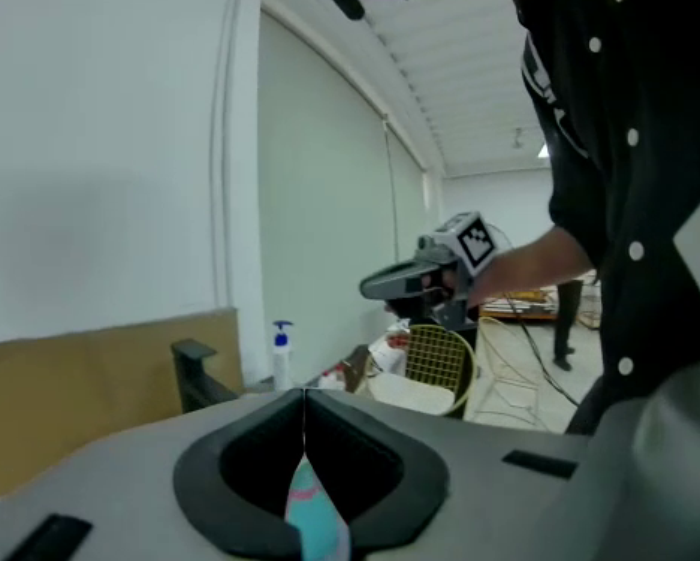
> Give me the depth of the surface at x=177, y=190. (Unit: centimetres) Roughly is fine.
37 cm
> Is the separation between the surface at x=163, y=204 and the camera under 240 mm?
nope
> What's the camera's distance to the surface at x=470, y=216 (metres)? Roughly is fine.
0.30 m
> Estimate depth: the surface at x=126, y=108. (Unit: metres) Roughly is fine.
0.25 m
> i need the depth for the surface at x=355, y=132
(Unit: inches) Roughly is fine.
57 in
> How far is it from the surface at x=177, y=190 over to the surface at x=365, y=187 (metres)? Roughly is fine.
1.37 m
